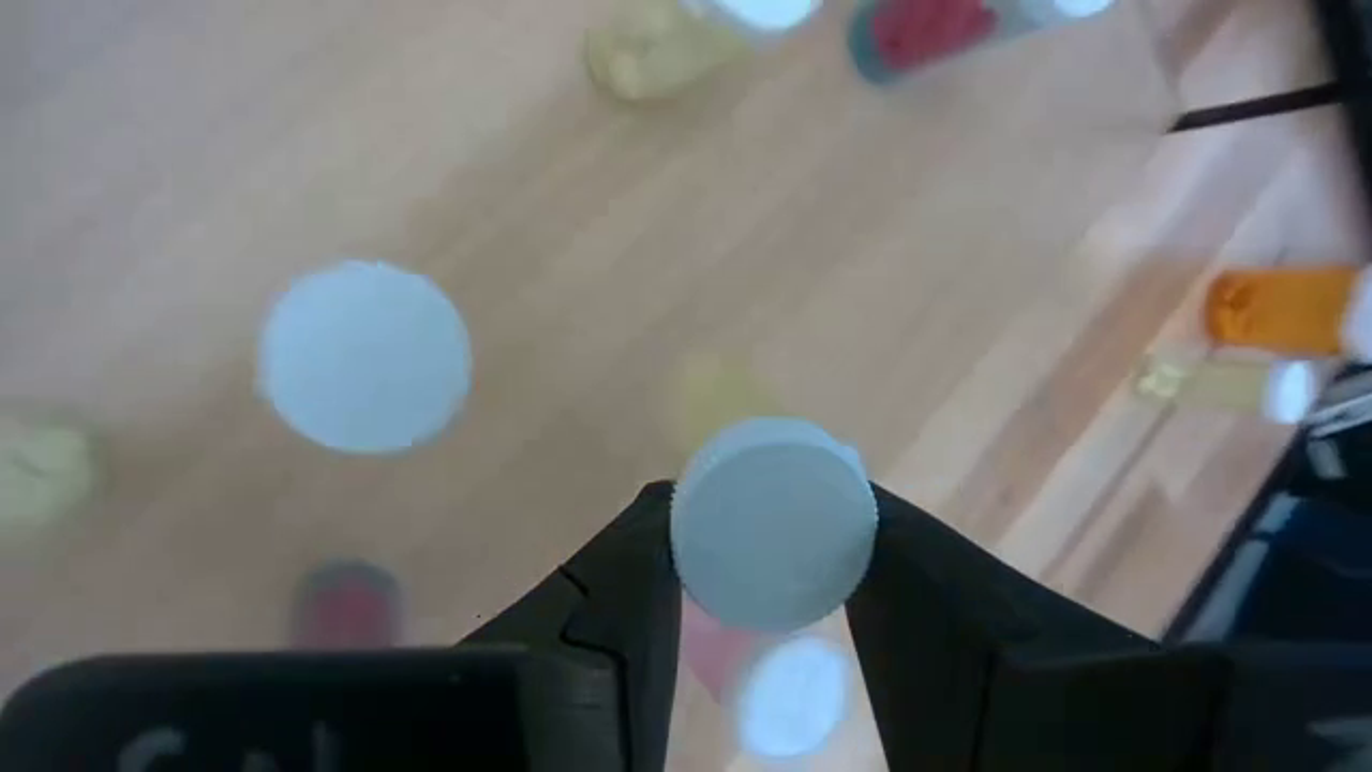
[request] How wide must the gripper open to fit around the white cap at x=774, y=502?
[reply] ~2.6 centimetres
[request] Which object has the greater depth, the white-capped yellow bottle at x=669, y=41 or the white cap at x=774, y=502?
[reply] the white-capped yellow bottle
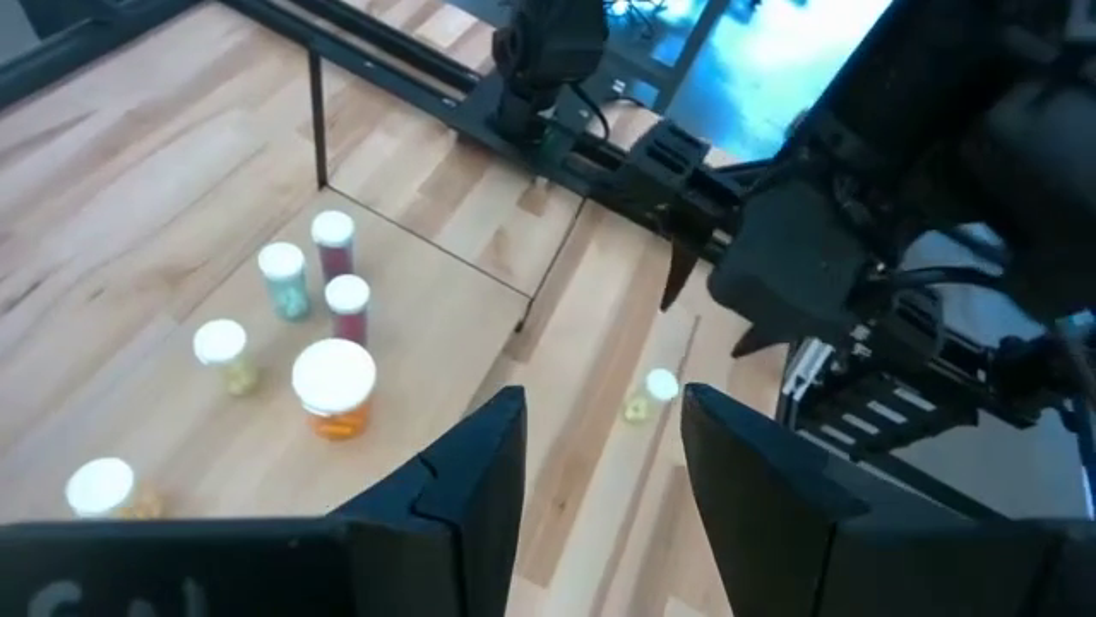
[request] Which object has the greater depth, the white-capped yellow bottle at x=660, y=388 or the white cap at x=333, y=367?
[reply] the white-capped yellow bottle
